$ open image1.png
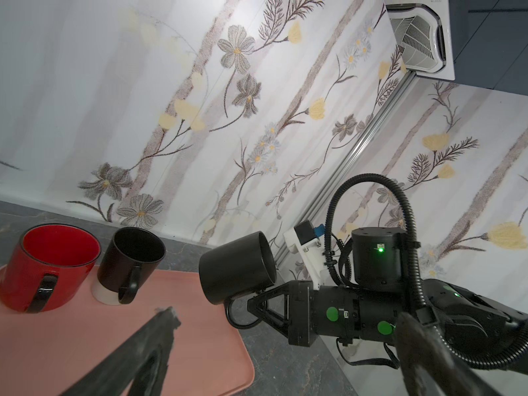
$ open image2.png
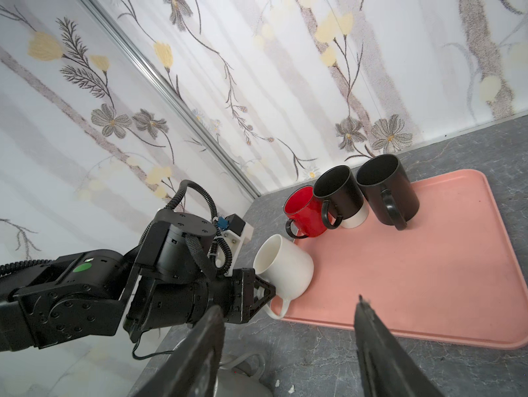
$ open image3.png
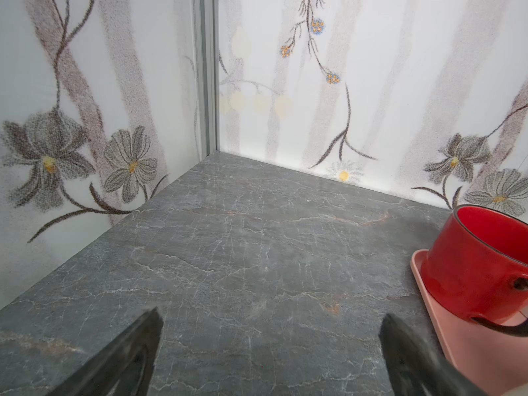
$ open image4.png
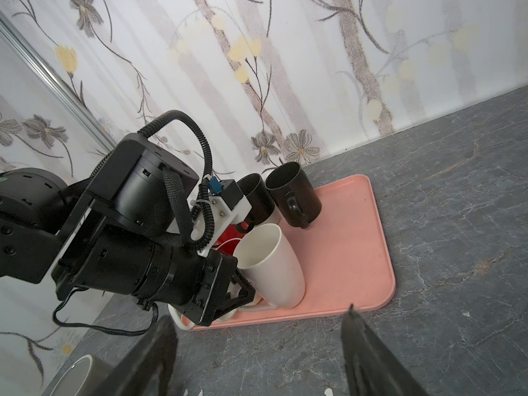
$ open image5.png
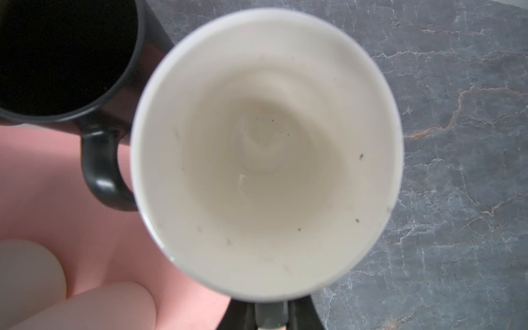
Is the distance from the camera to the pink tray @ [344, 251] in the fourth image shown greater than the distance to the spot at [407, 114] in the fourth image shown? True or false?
false
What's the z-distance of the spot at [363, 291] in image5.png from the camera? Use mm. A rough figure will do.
178
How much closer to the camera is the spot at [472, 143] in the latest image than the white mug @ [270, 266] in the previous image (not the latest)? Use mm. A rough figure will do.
119
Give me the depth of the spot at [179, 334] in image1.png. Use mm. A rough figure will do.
436
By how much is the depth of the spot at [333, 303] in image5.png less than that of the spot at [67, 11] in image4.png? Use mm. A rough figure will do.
453
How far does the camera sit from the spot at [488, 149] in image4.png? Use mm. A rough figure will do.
396
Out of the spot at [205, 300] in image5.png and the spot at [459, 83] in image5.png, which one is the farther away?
spot at [459, 83] in image5.png
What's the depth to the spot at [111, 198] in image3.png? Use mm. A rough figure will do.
331
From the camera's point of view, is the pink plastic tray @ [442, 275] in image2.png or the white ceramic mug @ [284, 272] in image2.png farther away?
white ceramic mug
